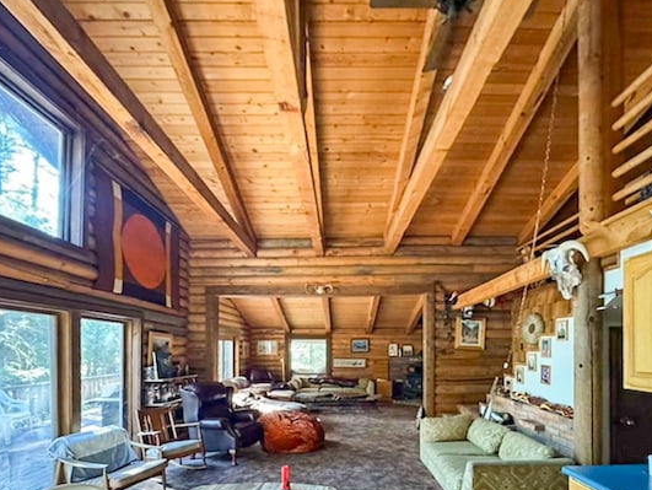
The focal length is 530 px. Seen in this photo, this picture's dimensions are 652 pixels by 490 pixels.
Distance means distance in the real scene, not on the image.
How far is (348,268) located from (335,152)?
2827 mm

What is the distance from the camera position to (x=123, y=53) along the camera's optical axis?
472 cm

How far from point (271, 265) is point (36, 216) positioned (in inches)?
176

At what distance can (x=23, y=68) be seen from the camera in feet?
14.1

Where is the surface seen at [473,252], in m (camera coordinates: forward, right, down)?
(8.57, 2.40, 0.12)

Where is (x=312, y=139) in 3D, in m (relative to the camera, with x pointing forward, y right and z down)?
(5.67, -0.14, -1.12)

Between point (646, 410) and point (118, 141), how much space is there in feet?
19.4

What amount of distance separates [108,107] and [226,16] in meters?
1.28

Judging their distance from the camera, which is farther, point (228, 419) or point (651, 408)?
point (228, 419)

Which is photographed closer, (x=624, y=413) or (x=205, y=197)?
(x=624, y=413)

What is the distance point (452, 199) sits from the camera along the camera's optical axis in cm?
753

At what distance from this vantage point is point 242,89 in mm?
5189

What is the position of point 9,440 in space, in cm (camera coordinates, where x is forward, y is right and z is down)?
(424, -247, 153)

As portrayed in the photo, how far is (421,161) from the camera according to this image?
499 cm

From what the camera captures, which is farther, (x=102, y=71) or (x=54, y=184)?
(x=54, y=184)

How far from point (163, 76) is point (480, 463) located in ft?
14.6

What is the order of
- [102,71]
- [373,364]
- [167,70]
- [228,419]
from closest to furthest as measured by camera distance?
[102,71] → [167,70] → [228,419] → [373,364]

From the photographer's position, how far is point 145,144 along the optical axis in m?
4.20

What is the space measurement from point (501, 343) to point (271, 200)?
4.41m

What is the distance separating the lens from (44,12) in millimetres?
2847

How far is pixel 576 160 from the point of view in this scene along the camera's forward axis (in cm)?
643

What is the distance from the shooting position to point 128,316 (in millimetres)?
6575

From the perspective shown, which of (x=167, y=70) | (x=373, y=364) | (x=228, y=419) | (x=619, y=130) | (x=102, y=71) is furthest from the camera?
(x=373, y=364)
